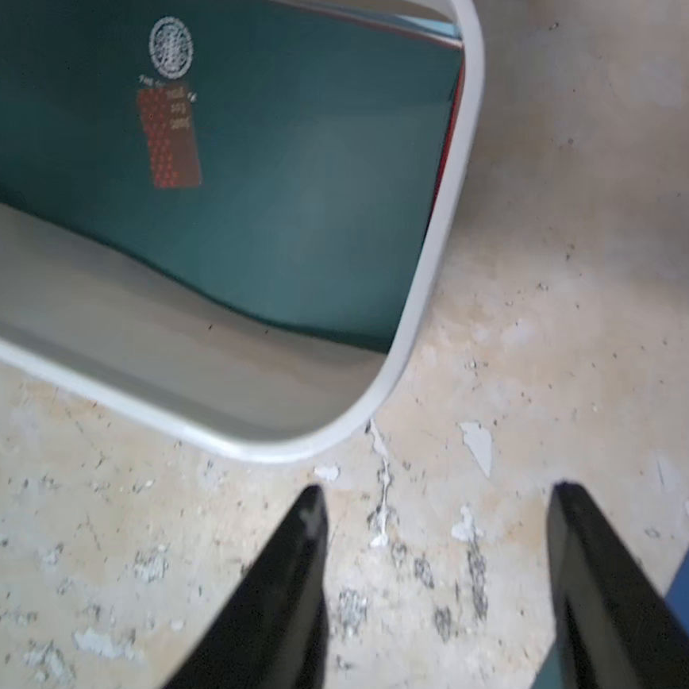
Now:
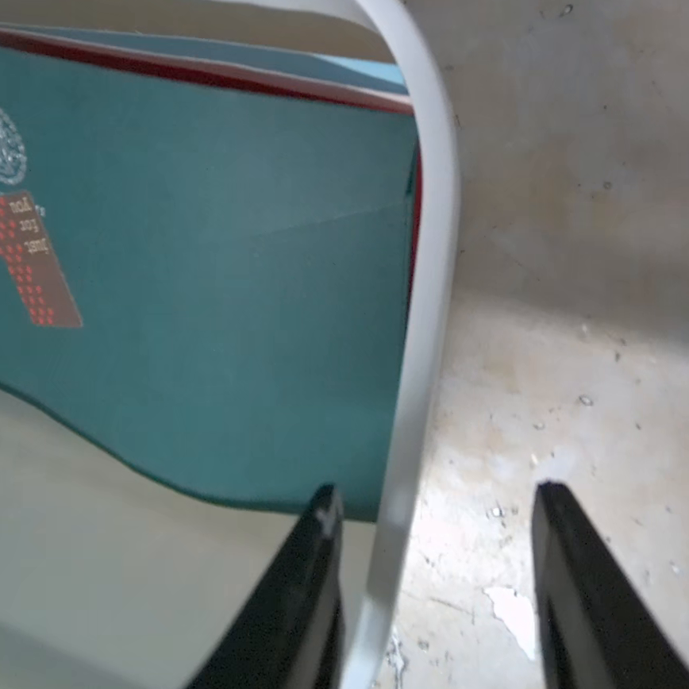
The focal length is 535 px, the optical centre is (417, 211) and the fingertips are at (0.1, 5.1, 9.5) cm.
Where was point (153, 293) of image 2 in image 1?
[259, 163]
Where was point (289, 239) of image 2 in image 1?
[365, 128]
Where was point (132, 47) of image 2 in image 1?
out of view
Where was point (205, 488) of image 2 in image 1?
[266, 313]
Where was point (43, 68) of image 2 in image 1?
out of view
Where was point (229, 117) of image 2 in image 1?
[349, 41]
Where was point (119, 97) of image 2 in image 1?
[276, 22]
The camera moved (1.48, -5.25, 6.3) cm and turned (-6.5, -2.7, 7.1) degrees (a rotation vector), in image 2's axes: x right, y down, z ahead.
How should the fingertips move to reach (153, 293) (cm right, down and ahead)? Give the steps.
In image 1: (259, 163)
Lens distortion: small
Without the rotation = (259, 163) rotated by (6.5, 2.7, -7.1) degrees = (275, 121)
Disparity in y = 121 - 293 = -172 px
Pixels from centre = 121 - 211 = -90 px
Depth = (focal length · move down - pixels from centre · move ahead) / disparity = (535 · (-5.25) - (-90) · 6.3) / (-172) = (-2808.75 - (-567)) / (-172) = -2241.75 / (-172) = 13.0 cm
Right of the camera = (x - centre x) · depth / focal length = (153 - 417) · 13.0 / 535 = -6.4 cm
Down from the camera = (y - centre y) · depth / focal length = (293 - 211) · 13.0 / 535 = 2.0 cm
Offset = (right, down, depth) - fingertips = (-6.4, 2.0, 13.0) - (0.1, 5.1, 9.5) = (-6.5, -3.1, 3.5) cm
Would closing now pinch that exact spot? no
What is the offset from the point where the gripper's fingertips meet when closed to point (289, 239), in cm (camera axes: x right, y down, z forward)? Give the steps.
In image 1: (365, 128)
Lens distortion: small
Without the rotation = (365, 128) rotated by (6.5, 2.7, -7.1) degrees = (376, 71)
Disparity in y = 71 - 239 = -168 px
Pixels from centre = 71 - 211 = -140 px
Depth = (focal length · move down - pixels from centre · move ahead) / disparity = (535 · (-5.25) - (-140) · 6.3) / (-168) = (-2808.75 - (-882)) / (-168) = -1926.75 / (-168) = 11.5 cm
Right of the camera = (x - centre x) · depth / focal length = (289 - 417) · 11.5 / 535 = -2.8 cm
Down from the camera = (y - centre y) · depth / focal length = (239 - 211) · 11.5 / 535 = 0.6 cm
Offset = (right, down, depth) - fingertips = (-2.8, 0.6, 11.5) - (0.1, 5.1, 9.5) = (-2.9, -4.5, 2.0) cm
Would closing now pinch that exact spot? no
